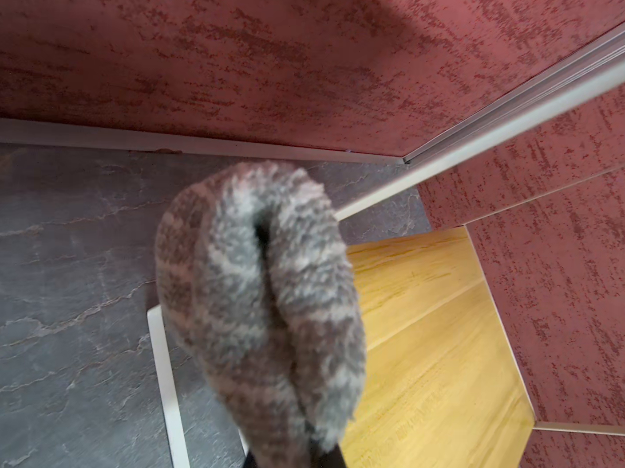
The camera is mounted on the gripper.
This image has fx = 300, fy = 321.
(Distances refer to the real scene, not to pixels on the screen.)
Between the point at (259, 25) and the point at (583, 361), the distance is 76.0 centimeters.
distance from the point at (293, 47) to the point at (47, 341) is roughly 30.6 centimeters
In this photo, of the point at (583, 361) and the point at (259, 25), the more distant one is the point at (583, 361).
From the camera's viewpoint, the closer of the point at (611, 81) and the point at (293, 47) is the point at (611, 81).
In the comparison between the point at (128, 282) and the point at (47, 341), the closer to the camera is the point at (47, 341).
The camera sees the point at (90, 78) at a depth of 23.6 centimeters.
